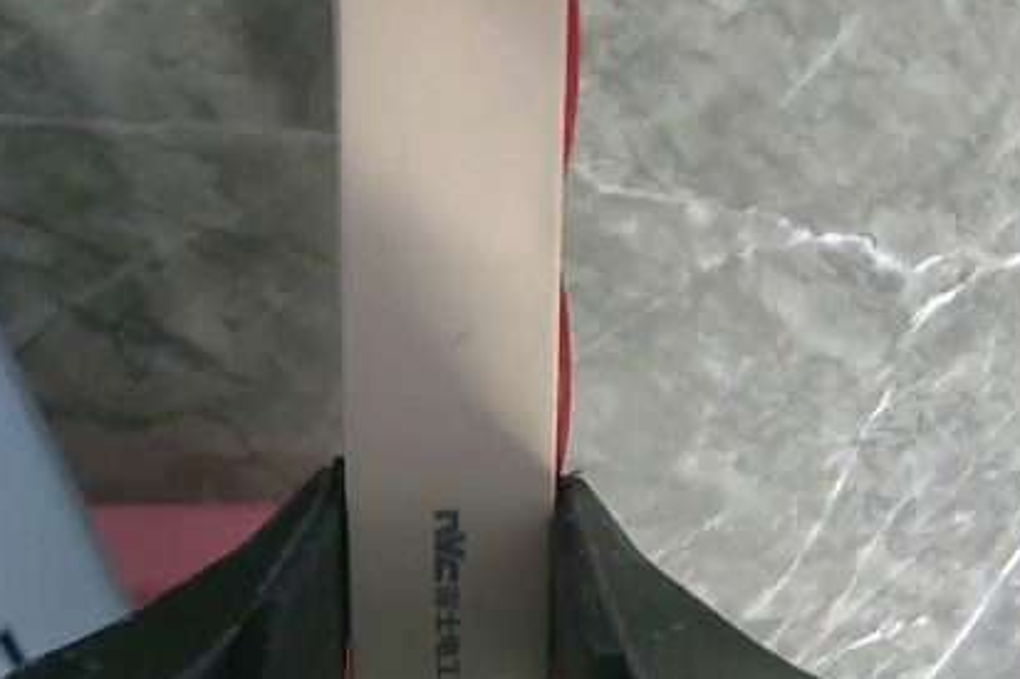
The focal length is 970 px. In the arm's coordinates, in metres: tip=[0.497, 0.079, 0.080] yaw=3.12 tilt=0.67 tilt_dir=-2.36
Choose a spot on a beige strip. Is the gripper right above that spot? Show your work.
Beige strip: pixel (451, 149)
Spot straight below the gripper: (458, 493)
Gap right in the image ≈ -0.006 m
Gap up in the image ≈ 0.055 m
Image right, in the arm's axes = (cos(yaw), sin(yaw)) = (cos(3.12), sin(3.12)) = (-1.000, 0.022)
Image up, in the arm's axes = (-sin(yaw), cos(yaw)) = (-0.022, -1.000)
Move = gap right × image right + gap up × image up = -0.006 × (-1.000, 0.022) + 0.055 × (-0.022, -1.000) = (0.005, -0.055) m
Target = tip + move = (0.497, 0.079) + (0.005, -0.055) = (0.502, 0.024) m
Distance to move = √(0.005² + (-0.055)²) = 0.055 m
Lined up (within 0.02 m)? 0.055 ≥ 0.02, so no
